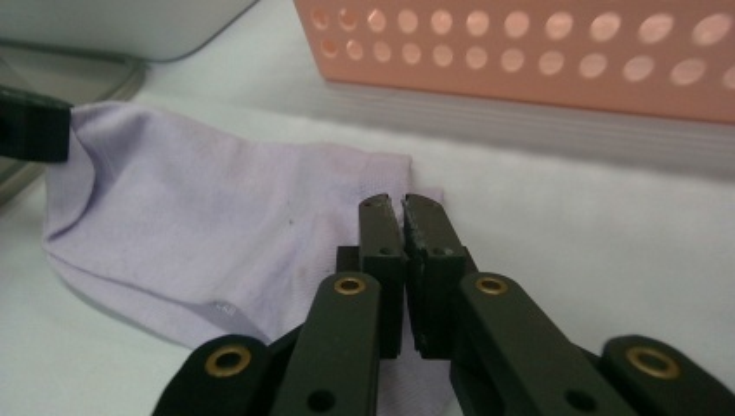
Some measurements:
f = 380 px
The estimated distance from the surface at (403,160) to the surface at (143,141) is five inches.
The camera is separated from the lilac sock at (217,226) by six inches.
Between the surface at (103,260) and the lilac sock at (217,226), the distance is two inches.
